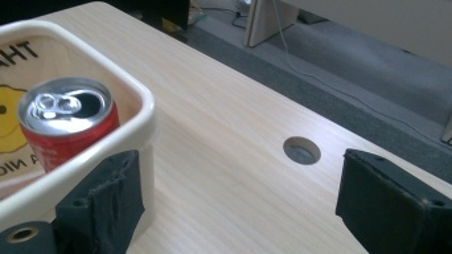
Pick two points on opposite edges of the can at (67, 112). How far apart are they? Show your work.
True span ~ 5.4 cm
Edge pixels: (26, 138), (106, 89)
Apparent span = sqrt((106 - 26)**2 + (138 - 89)**2) = 94 px
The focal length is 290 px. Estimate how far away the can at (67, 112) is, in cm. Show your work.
Depth = focal length * true span / apparent span = 290 * 5.4 / 94 = 16.7 cm
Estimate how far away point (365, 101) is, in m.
1.554
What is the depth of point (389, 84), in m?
1.686
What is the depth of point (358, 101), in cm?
154.8
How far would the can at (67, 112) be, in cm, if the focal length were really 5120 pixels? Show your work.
Depth = focal length * true span / apparent span = 5120 * 5.4 / 94 = 294.1 cm
